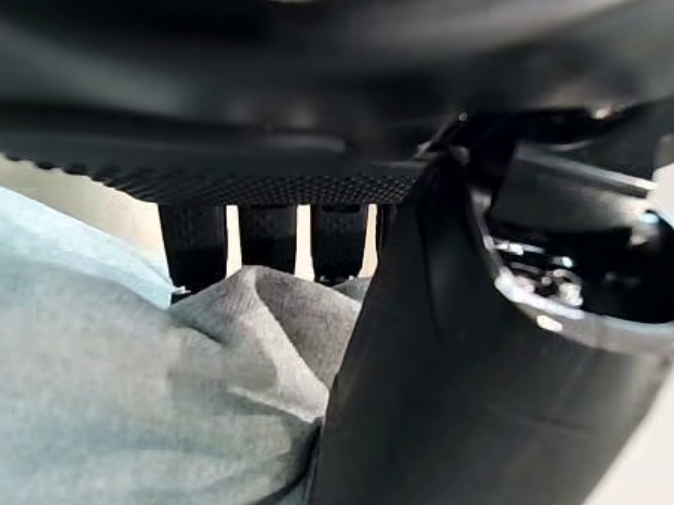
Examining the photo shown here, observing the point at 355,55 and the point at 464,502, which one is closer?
the point at 355,55

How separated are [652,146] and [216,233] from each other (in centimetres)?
9.1

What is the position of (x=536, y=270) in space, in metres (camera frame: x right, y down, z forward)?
(0.027, 0.002, 0.064)

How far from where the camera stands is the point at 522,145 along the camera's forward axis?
0.061m

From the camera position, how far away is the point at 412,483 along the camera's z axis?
0.074 metres

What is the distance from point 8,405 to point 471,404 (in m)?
0.115

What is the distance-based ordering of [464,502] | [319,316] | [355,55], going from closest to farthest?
[355,55], [464,502], [319,316]

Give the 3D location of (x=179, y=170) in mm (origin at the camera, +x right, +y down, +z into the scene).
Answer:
(-23, -12, 65)

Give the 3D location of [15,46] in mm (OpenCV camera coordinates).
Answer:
(-36, -23, 50)

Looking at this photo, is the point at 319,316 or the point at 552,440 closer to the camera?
the point at 552,440

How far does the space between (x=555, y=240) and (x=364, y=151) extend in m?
0.030

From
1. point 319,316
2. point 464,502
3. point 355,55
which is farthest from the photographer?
point 319,316

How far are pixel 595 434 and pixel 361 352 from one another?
0.117 feet

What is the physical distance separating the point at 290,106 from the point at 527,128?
3.2cm

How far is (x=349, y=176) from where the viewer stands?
7.0 centimetres

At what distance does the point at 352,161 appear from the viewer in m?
0.064

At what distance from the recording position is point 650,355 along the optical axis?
5.7cm

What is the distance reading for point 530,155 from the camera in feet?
0.201

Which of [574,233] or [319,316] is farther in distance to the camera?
[319,316]

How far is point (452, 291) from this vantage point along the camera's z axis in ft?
0.202

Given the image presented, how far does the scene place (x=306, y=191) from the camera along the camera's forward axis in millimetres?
78

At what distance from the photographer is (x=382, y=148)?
6.1cm
